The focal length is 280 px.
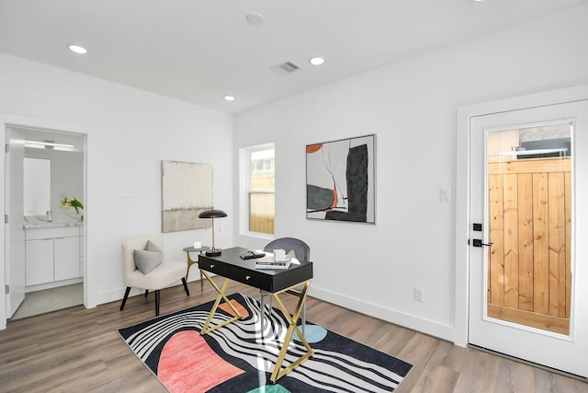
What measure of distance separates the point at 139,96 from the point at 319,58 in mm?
2551

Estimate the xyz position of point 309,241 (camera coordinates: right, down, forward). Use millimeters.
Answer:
(209, 620, 3891)

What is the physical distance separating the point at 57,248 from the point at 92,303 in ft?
4.32

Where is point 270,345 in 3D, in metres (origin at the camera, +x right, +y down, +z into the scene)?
(-0.21, 1.36, 2.58)

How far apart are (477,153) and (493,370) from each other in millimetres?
1785

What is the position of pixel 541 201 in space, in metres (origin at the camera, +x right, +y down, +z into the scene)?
(2.00, 0.04, 2.28)

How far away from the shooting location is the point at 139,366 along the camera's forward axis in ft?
7.49

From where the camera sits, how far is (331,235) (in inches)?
143

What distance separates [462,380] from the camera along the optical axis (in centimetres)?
210

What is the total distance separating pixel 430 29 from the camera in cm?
244

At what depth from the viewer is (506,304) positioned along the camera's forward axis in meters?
2.45

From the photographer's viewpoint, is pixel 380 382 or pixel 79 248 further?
pixel 79 248

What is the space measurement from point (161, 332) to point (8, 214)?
207 centimetres

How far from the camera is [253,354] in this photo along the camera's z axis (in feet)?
7.98

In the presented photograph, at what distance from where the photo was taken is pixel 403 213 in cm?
300

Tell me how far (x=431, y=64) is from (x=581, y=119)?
1273mm

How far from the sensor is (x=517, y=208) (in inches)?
93.8

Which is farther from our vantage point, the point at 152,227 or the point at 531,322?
the point at 152,227

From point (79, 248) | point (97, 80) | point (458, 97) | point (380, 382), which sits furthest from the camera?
point (79, 248)

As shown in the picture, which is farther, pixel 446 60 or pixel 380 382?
pixel 446 60

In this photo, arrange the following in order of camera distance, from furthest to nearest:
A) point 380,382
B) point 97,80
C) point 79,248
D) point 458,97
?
point 79,248, point 97,80, point 458,97, point 380,382

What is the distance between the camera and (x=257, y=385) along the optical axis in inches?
80.6

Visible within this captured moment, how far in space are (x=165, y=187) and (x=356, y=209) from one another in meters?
2.73
